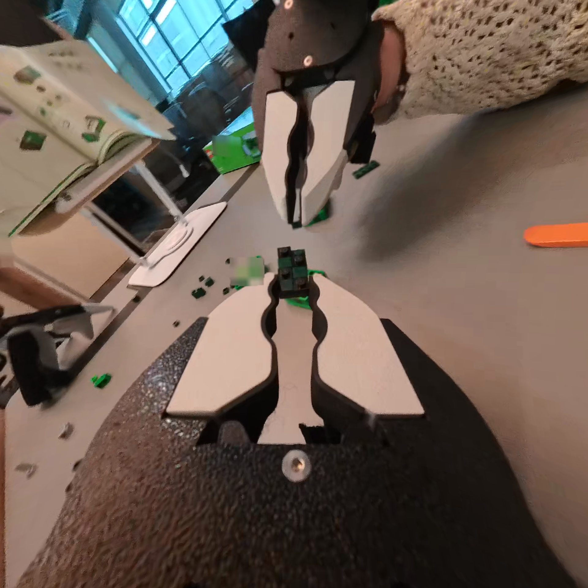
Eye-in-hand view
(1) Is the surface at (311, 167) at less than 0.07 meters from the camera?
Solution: nope
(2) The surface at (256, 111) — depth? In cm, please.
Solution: around 18.6 centimeters
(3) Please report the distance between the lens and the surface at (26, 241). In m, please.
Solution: around 2.688 meters
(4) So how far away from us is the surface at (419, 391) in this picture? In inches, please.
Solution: around 2.7 inches
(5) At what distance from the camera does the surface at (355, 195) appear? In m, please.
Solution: around 0.297 meters
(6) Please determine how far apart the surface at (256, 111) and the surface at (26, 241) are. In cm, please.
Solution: around 384.4 centimeters
